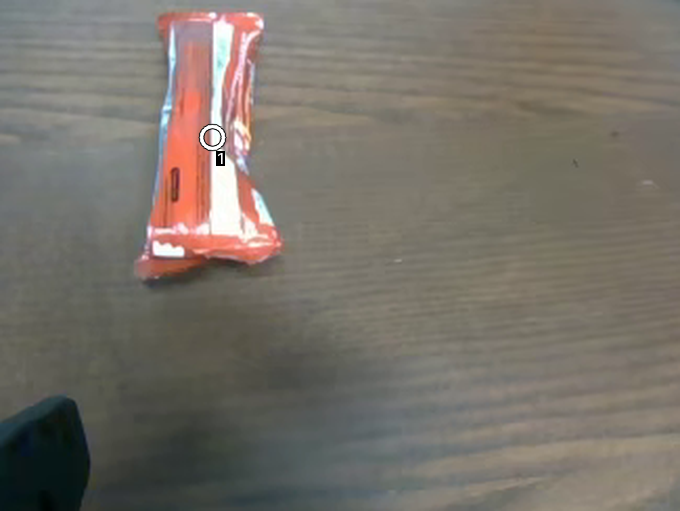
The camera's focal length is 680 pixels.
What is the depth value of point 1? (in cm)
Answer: Around 27.0 centimetres
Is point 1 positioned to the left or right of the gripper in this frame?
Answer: Left
